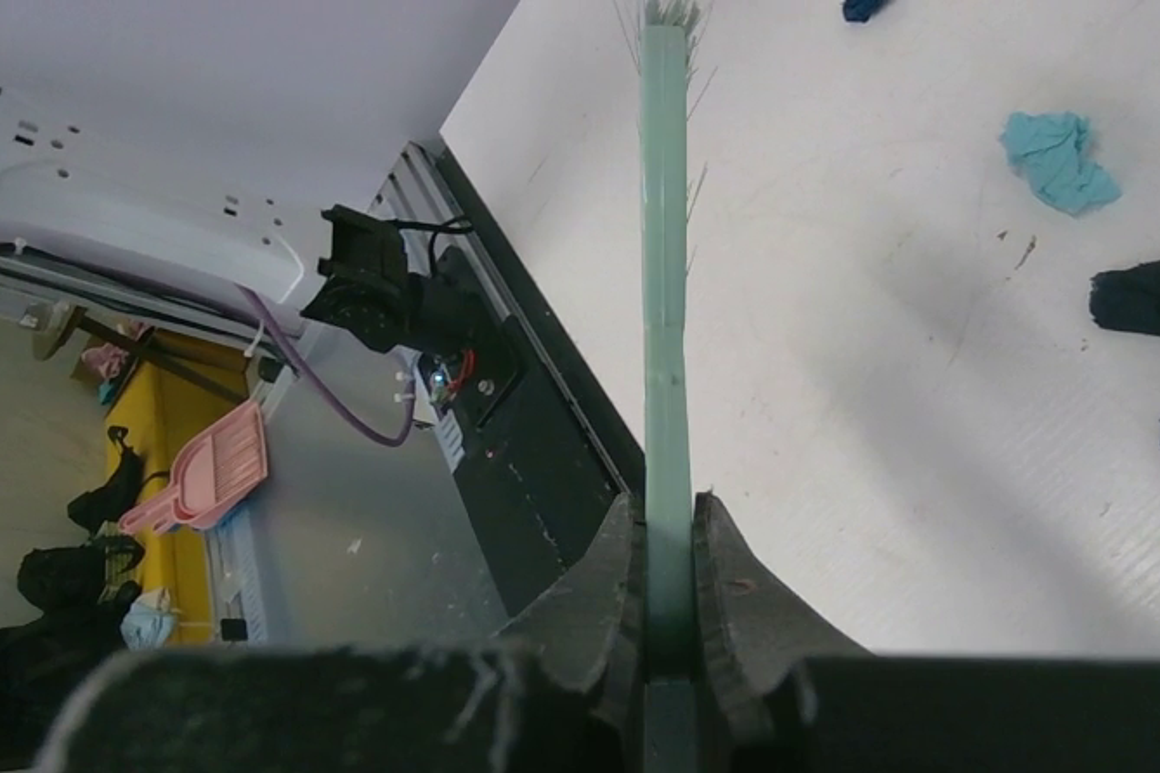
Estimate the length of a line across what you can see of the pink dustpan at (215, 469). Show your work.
Actual span ≈ 17.7 cm
Edges: (151, 528), (262, 428)
Apparent span = √((262 - 151)² + (528 - 428)²) = 149 px
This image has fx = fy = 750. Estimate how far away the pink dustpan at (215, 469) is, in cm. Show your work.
Distance = focal length · actual span / apparent span = 750 · 17.7 / 149 = 89.1 cm
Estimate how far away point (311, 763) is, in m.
0.031
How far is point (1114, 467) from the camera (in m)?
0.315
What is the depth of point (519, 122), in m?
0.696
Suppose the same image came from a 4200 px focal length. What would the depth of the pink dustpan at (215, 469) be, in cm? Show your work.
Distance = focal length · actual span / apparent span = 4200 · 17.7 / 149 = 498.9 cm
